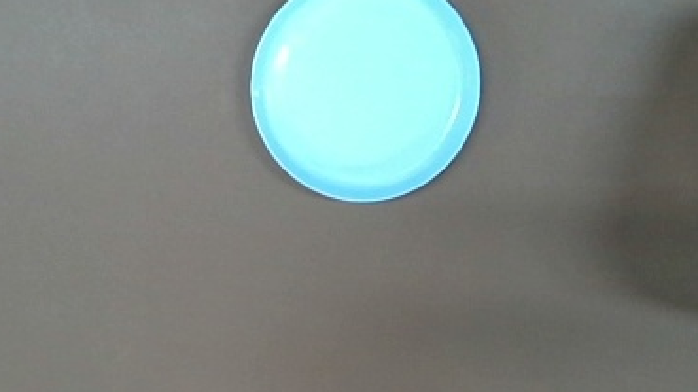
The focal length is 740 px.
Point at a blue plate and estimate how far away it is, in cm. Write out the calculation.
Position in the image: (367, 59)
Opposite edges: (252, 86), (479, 86)
Span in the image = 479 − 252 = 227 px
Real span ≈ 18.5 cm
Depth = focal length × real span / span in the image = 740 × 18.5 / 227 = 60.3 cm
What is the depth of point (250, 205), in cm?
63.7
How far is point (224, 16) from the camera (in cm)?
60.8
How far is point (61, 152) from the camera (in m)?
0.636
